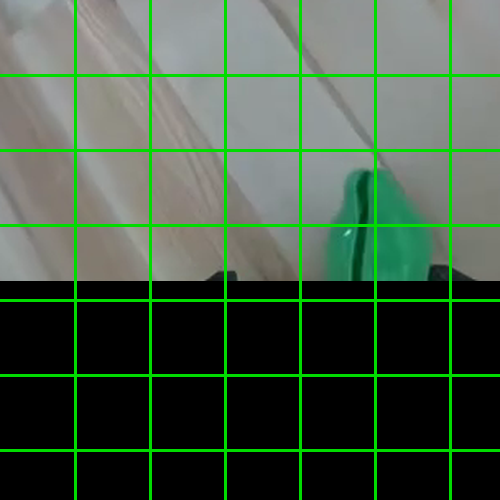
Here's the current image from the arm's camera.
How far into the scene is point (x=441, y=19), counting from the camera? Relative to the camera, point (x=441, y=19) sits at a depth of 17.7 cm.
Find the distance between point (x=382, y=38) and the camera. The depth of point (x=382, y=38) is 18.1 cm.
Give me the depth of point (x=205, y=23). Point (x=205, y=23) has a depth from the camera of 20.0 cm.
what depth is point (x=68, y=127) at Looking through the camera, point (x=68, y=127) is about 20.8 cm away.
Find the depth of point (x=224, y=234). The range from the camera to point (x=224, y=234) is 18.5 cm.
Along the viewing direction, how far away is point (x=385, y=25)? The camera sees point (x=385, y=25) at a depth of 18.2 cm.
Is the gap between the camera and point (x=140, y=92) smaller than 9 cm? no
